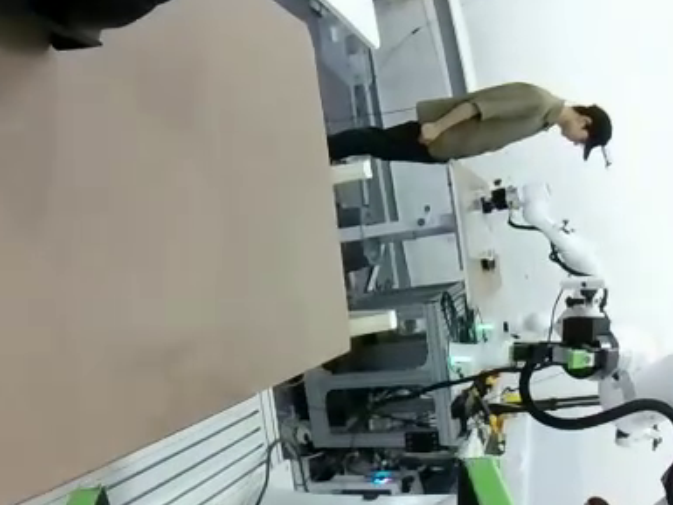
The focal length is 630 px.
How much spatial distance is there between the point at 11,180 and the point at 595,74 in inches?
144.96

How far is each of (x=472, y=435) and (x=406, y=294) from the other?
27.47 inches

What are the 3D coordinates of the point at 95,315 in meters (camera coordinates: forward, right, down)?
(0.530, -0.212, 0.053)

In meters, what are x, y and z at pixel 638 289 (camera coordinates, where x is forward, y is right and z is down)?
(3.488, 1.799, 0.185)

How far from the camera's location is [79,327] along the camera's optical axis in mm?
510

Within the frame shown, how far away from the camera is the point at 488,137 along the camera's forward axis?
2.727 m

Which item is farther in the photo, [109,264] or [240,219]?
[240,219]

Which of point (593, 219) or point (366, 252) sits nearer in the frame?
point (366, 252)

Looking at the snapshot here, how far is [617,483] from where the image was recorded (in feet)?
11.122

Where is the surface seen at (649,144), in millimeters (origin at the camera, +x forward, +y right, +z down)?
(3418, 1848, -663)

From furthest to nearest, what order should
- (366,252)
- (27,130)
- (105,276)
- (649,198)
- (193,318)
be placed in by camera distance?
(649,198), (366,252), (193,318), (105,276), (27,130)

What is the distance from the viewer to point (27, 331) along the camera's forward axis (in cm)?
45.3

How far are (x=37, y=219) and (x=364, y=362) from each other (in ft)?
7.742

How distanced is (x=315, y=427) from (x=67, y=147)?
2368 mm

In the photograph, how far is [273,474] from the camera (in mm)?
1050

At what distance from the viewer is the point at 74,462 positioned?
475mm

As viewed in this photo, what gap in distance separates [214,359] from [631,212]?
338.7cm

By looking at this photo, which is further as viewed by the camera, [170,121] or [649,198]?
[649,198]

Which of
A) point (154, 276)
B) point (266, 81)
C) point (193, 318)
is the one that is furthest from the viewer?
point (266, 81)

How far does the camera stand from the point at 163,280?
2.080 ft

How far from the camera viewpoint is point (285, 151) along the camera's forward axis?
0.965m

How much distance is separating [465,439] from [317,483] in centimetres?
77.7

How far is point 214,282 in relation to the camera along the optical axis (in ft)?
2.380
